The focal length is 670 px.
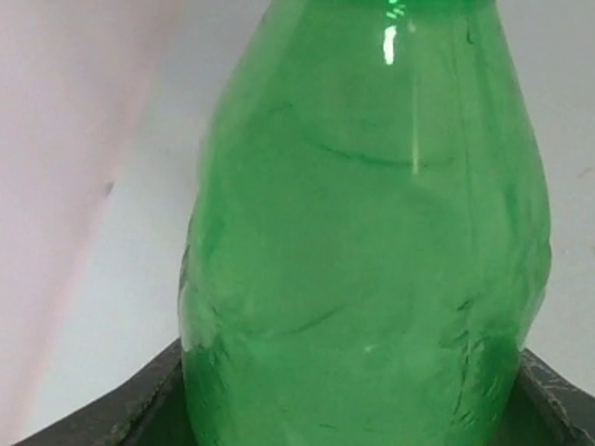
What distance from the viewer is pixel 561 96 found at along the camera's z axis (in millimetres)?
319

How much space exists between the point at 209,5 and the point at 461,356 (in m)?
0.567

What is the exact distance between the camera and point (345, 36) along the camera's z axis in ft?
0.263

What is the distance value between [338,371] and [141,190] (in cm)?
57.3

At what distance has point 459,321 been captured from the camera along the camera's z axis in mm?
89

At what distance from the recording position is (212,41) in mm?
595

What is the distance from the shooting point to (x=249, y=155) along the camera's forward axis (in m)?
0.086

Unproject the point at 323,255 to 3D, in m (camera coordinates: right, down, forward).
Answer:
(0.003, 0.004, 0.084)

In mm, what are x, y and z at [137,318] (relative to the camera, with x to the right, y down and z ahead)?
(-138, 84, 599)

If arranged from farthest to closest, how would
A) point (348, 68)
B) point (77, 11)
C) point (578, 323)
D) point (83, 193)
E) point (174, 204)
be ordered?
point (83, 193) → point (77, 11) → point (174, 204) → point (578, 323) → point (348, 68)

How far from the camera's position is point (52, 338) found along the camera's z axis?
0.737 metres

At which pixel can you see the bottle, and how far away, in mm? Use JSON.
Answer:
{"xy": [373, 279], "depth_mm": 84}

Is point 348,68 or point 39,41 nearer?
point 348,68

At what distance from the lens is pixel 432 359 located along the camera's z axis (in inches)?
3.54

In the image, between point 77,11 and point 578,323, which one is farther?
point 77,11

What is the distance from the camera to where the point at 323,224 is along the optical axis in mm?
83

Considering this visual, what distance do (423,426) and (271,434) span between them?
0.022m
